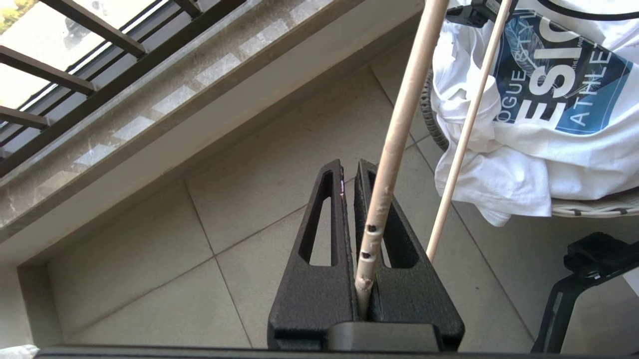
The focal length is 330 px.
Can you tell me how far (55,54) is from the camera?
1.959 ft

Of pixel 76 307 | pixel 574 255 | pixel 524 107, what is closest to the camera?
pixel 524 107

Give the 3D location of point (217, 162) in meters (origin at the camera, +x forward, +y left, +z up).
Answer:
(0.925, 0.291, 0.057)

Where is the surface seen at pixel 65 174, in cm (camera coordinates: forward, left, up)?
(71.7, 56.4, 1.8)

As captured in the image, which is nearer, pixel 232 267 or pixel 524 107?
pixel 524 107

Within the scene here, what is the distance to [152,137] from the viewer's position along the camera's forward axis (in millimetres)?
692

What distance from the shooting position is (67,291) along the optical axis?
1041 millimetres

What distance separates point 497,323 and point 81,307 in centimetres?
119.1

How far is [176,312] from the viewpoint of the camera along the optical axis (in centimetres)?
93.6

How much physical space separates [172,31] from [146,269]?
70.1cm

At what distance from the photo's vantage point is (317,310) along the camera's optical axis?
6.5 cm

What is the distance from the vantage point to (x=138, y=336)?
958 mm

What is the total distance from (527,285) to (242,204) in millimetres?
712

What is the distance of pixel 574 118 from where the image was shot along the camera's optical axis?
1.217ft

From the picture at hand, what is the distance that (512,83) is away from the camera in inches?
16.79

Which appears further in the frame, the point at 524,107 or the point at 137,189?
the point at 137,189

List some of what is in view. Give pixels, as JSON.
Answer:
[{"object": "hanger", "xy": [399, 130]}]

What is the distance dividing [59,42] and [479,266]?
93.9 cm
